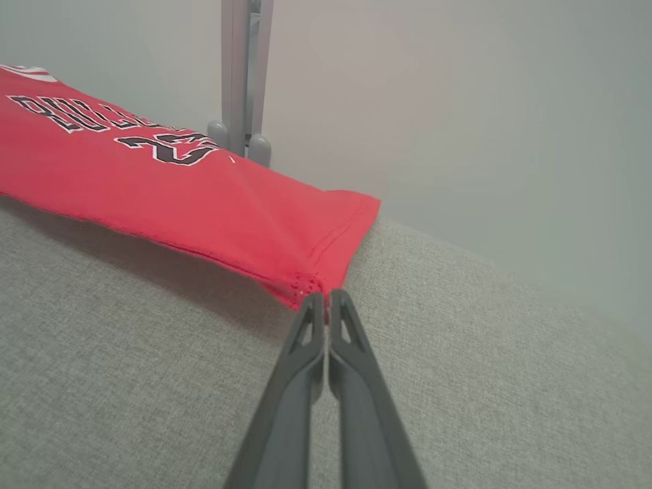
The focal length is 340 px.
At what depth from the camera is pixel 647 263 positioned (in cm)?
46.0

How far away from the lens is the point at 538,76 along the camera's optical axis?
0.391 metres

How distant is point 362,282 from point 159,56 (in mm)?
525

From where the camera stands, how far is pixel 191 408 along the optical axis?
13.0 centimetres

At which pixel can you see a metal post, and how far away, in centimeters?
(240,74), 51.0 centimeters

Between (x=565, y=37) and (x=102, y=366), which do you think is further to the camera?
(x=565, y=37)

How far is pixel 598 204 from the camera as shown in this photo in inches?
17.43

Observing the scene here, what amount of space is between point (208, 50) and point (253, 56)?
0.229 ft

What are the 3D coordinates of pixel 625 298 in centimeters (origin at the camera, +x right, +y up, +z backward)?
(46.0, -8.2, -50.0)

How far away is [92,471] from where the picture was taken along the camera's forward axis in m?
0.106

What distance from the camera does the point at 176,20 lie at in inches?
19.15

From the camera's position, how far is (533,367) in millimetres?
198

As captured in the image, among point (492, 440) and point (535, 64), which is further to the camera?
point (535, 64)

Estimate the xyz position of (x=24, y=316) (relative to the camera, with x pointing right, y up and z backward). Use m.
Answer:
(-0.132, -0.031, -0.138)

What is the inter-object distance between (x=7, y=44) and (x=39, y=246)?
0.729m

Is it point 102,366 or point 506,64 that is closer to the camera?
point 102,366

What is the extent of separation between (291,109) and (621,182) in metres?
0.452

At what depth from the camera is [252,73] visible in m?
0.506

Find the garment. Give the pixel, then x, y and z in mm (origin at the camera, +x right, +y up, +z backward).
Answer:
(145, 169), at (-103, 43, -191)
